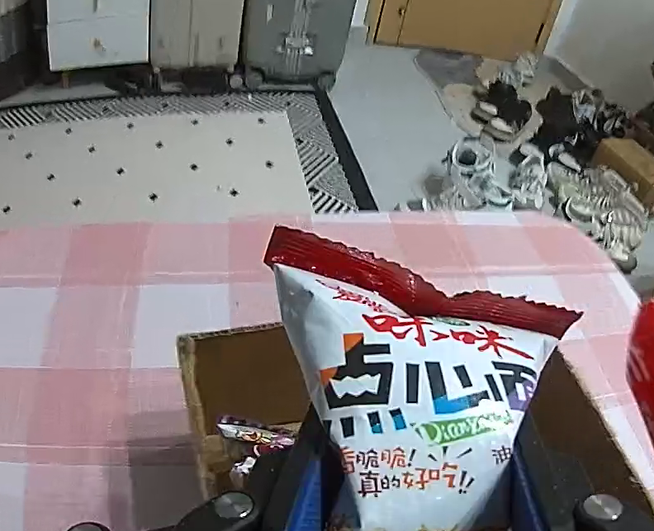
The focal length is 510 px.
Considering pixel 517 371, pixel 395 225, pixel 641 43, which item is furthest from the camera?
pixel 641 43

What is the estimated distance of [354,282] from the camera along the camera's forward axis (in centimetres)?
12.2

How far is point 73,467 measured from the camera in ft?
1.010

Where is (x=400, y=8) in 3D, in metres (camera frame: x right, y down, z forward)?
(0.311, -1.255, 2.251)

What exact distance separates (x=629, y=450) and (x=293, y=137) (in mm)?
1344

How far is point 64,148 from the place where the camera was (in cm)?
136.8

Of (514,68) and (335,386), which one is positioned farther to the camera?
(514,68)

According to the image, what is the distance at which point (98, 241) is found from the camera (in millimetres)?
465

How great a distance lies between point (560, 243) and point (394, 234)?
0.211 meters

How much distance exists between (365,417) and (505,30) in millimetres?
2843

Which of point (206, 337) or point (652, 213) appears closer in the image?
point (206, 337)

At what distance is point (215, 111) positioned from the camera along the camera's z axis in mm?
1589

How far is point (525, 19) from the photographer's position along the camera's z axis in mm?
2414

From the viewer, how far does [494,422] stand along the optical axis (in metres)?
0.097

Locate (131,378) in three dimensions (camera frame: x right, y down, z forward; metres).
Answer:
(-0.153, 0.084, 0.367)

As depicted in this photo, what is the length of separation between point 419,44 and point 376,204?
149.4 cm

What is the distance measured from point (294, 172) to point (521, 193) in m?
0.650

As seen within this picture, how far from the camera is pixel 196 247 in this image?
47.7 centimetres

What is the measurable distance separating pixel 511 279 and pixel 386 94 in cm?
153.1

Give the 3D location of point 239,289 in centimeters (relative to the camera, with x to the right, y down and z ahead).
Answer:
(-7.8, 2.0, 44.7)

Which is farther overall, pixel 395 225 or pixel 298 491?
pixel 395 225

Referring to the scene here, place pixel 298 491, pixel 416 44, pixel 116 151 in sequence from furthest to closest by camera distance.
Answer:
1. pixel 416 44
2. pixel 116 151
3. pixel 298 491

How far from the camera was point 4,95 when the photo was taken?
60.32 inches
